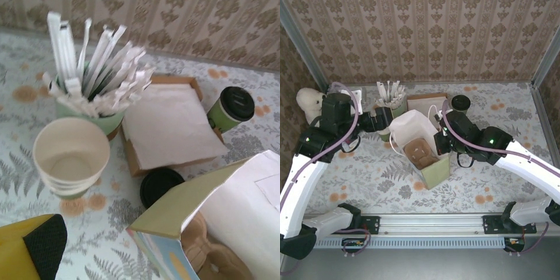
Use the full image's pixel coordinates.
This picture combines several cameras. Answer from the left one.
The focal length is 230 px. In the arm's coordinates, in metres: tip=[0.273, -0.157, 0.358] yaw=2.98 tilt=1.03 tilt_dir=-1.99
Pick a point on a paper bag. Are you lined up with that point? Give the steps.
Paper bag: at (257, 204)
Where the gripper would land, going straight down: (91, 259)
Offset right in the image: about 0.142 m
Offset up in the image: about 0.045 m
Image right, in the arm's axes = (cos(yaw), sin(yaw)) = (cos(2.98), sin(2.98)) = (-0.987, 0.161)
Image up, in the arm's axes = (-sin(yaw), cos(yaw)) = (-0.161, -0.987)
Move = offset right * image right + offset up * image up = 0.142 * (-0.987, 0.161) + 0.045 * (-0.161, -0.987) = (-0.147, -0.022) m
Goal = tip + move = (0.273, -0.157) + (-0.147, -0.022) = (0.126, -0.179) m
Length of the move = sqrt((-0.147)^2 + (-0.022)^2) = 0.149 m
Lined up (within 0.02 m)? 0.149 >= 0.02, so no
